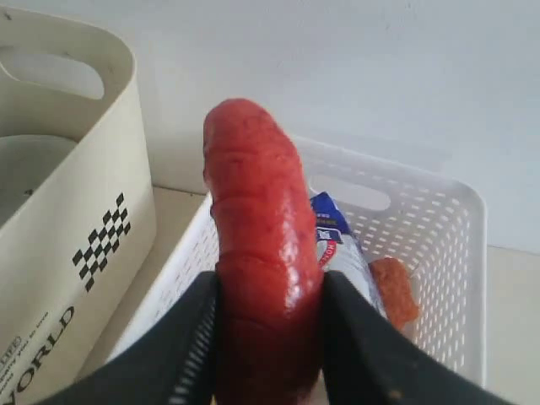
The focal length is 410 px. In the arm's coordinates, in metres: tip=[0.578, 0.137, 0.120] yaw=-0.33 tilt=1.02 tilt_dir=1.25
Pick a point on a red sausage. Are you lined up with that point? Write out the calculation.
Red sausage: pixel (254, 194)
Going straight down, the gripper lands at: (273, 303)
Error right in the picture ≈ -0.005 m
Error up in the picture ≈ 0.013 m
Picture right, in the arm's axes = (cos(yaw), sin(yaw)) = (cos(-0.33), sin(-0.33)) = (0.946, -0.324)
Picture up, in the arm's axes = (-sin(yaw), cos(yaw)) = (0.324, 0.946)
Move = error right × picture right + error up × picture up = -0.005 × (0.946, -0.324) + 0.013 × (0.324, 0.946) = (-0.001, 0.014) m
Target = tip + move = (0.578, 0.137) + (-0.001, 0.014) = (0.577, 0.151) m
Distance to move = √((-0.001)² + 0.014²) = 0.014 m
Lined up (within 0.02 m)? 0.014 < 0.02, so yes
